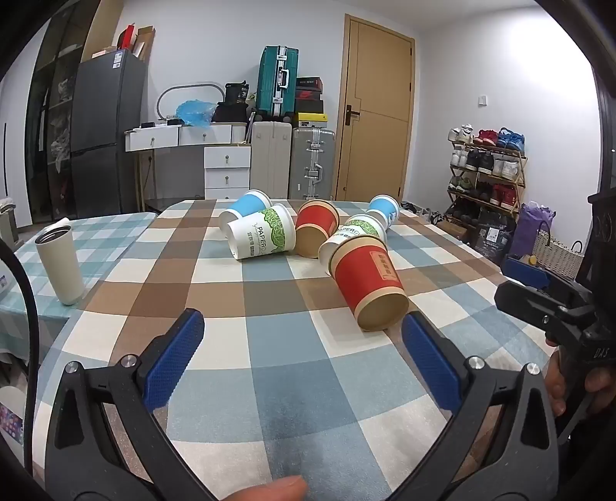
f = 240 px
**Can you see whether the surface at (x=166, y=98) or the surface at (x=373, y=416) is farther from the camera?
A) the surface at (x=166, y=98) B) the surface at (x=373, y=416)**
A)

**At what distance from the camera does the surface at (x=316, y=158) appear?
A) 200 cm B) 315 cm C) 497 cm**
A)

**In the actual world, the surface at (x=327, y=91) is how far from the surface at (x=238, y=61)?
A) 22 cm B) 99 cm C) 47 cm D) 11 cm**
B)

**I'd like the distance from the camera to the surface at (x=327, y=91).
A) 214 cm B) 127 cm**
A)

